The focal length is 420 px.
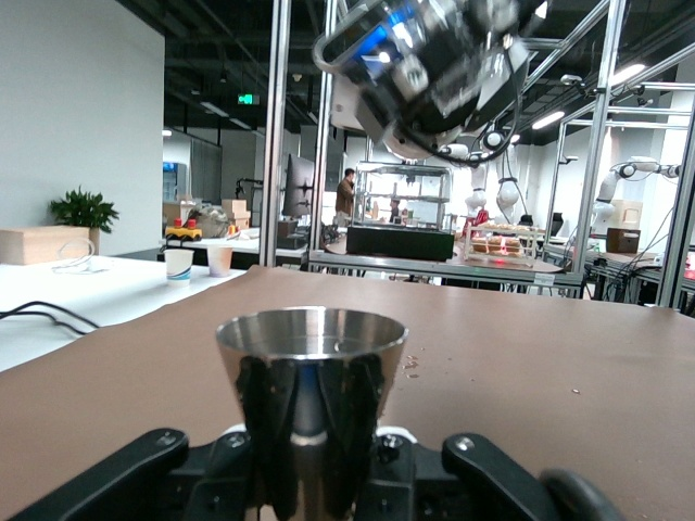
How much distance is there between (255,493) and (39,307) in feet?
2.70

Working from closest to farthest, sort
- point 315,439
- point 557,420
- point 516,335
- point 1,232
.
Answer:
point 315,439, point 557,420, point 516,335, point 1,232

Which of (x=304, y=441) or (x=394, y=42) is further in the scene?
(x=394, y=42)

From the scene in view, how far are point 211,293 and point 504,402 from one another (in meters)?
0.66

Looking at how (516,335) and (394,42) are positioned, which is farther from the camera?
(516,335)

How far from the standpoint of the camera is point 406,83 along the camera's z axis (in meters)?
0.32

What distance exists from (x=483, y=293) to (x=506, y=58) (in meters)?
0.90

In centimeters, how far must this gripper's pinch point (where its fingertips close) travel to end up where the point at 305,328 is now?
5.1

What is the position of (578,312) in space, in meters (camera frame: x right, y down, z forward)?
(0.558, 0.115, 1.026)

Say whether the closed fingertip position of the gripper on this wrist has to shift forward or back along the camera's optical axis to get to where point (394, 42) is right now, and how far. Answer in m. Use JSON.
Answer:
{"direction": "forward", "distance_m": 0.140}

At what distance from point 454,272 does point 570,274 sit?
498 mm

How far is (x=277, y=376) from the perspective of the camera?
3.64 inches

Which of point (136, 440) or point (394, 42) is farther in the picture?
point (394, 42)

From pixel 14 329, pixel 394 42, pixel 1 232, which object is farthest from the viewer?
pixel 1 232

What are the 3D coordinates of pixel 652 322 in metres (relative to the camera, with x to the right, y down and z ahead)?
(0.695, 0.134, 0.962)

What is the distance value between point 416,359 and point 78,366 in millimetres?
436

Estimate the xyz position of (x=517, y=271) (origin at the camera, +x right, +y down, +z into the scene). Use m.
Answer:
(0.725, 0.030, 1.828)

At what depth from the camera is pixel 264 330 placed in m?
0.13

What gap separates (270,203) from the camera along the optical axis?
126.0cm

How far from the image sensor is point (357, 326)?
138 millimetres

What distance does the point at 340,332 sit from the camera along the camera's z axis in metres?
0.14

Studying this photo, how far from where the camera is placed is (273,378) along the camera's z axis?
0.09 meters

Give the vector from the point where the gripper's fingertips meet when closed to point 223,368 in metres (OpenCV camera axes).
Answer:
(-0.150, 0.068, 0.364)

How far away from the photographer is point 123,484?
0.09m

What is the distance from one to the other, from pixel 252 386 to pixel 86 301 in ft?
2.87

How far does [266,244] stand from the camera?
4.204ft

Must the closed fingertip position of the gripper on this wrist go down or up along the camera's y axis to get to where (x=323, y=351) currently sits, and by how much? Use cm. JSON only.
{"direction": "up", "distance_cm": 3.5}
